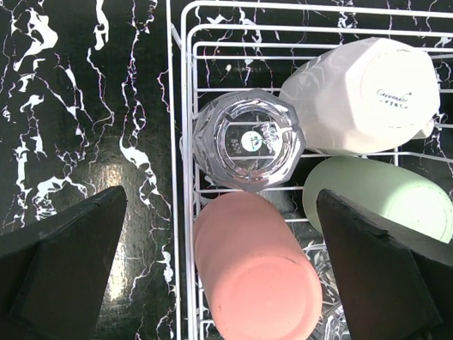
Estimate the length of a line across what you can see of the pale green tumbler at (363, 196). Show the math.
Physical span ≈ 11.3 cm
Edges: (303, 191), (451, 204)
Span in pixels = √((451 - 303)² + (204 - 191)²) = 149 px
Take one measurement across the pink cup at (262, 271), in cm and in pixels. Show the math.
Physical span ≈ 5.7 cm
Edges: (205, 289), (305, 258)
Span in pixels = √((305 - 205)² + (289 - 258)²) = 105 px
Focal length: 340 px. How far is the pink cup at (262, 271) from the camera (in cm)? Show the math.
Distance from the camera = focal length · physical span / span in pixels = 340 · 5.7 / 105 = 18.5 cm
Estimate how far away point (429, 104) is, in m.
0.198
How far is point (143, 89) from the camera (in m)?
0.311
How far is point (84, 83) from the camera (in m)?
0.304
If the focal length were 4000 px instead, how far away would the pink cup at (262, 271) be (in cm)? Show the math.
Distance from the camera = focal length · physical span / span in pixels = 4000 · 5.7 / 105 = 217.1 cm
